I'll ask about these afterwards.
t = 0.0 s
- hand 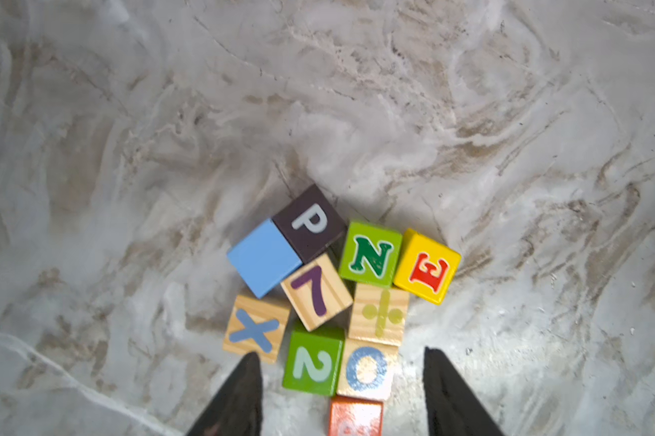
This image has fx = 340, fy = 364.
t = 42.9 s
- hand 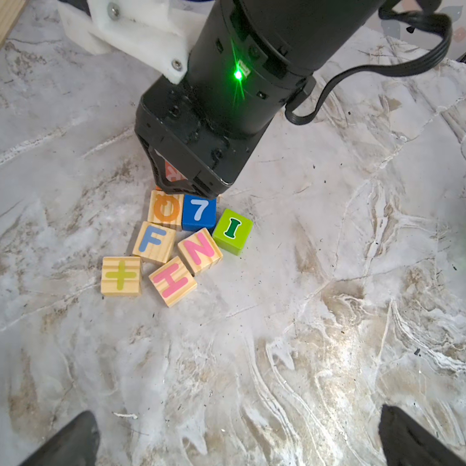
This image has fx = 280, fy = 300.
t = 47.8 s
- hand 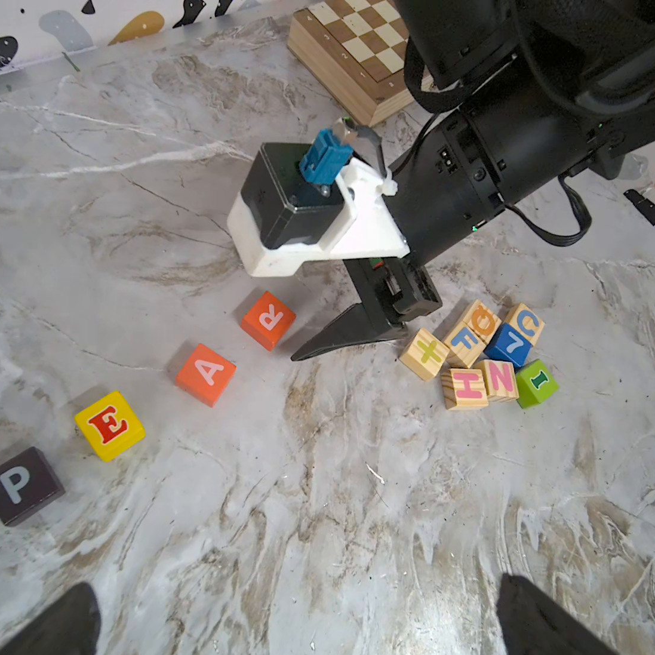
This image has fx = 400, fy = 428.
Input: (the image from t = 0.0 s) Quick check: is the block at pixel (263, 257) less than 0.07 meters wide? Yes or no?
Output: Yes
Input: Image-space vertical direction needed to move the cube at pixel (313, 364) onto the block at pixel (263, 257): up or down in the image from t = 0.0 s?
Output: Up
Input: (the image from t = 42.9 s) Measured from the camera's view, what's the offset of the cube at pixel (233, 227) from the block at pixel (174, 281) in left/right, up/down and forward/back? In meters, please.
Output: 0.049 meters to the right, then 0.044 meters up, then 0.016 meters forward
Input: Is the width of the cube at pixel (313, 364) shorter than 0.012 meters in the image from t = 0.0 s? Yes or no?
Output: No
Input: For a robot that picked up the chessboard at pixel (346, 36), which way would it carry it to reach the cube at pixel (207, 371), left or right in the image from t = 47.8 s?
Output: Left
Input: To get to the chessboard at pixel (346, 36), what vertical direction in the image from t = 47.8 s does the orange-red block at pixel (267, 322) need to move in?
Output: Up
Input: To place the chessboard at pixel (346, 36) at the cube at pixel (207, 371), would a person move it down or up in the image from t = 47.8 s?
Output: Down
